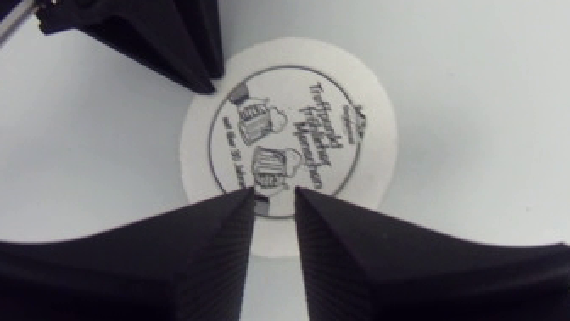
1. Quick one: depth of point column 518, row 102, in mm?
approx. 147 mm
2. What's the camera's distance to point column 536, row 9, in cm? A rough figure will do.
approx. 15 cm
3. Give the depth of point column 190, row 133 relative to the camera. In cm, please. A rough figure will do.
approx. 19 cm
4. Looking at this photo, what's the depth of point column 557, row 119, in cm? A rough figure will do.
approx. 14 cm
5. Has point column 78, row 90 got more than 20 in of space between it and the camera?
no
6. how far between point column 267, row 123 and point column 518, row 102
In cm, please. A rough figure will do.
approx. 11 cm
